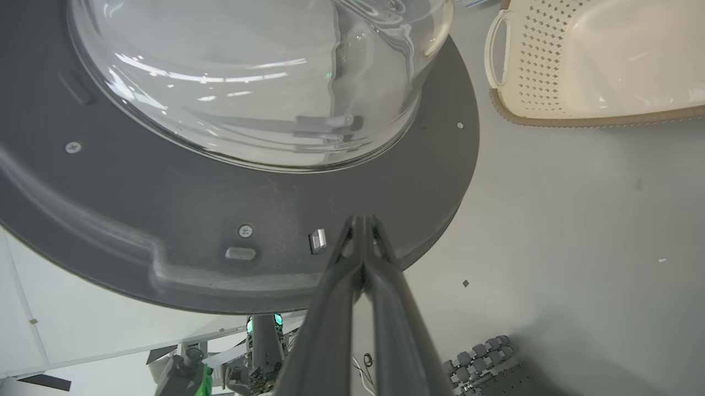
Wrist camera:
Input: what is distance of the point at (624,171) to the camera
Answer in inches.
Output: 12.8in
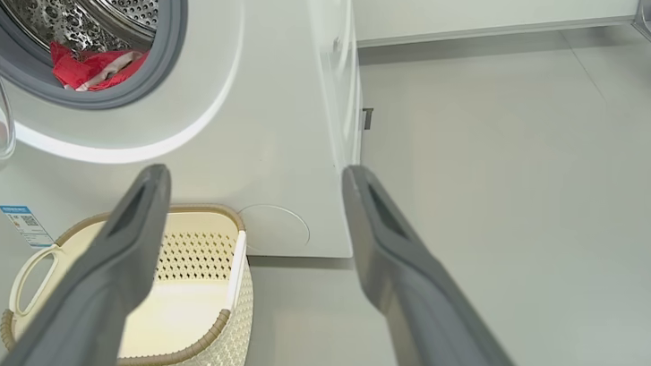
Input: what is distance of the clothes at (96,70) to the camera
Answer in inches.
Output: 18.4in
